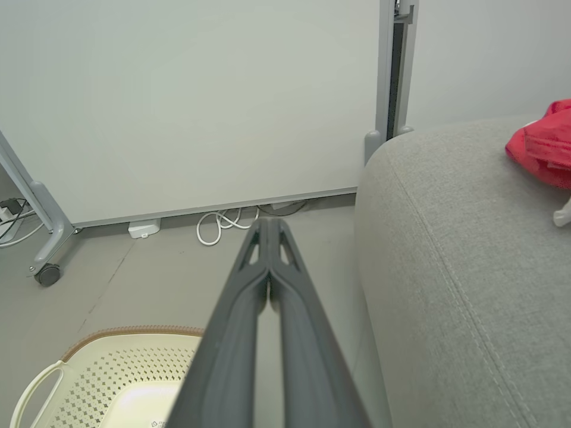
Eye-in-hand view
Measured from the camera, the farther of the spot at (x=115, y=48) and the spot at (x=518, y=251) is the spot at (x=115, y=48).
Between the spot at (x=379, y=68) and the spot at (x=490, y=346), the one closer to the camera is the spot at (x=490, y=346).
Between the spot at (x=379, y=68) and the spot at (x=518, y=251), the distance is 53.9 cm.
Of the spot at (x=361, y=43) and the spot at (x=517, y=308), the camera is closer to the spot at (x=517, y=308).
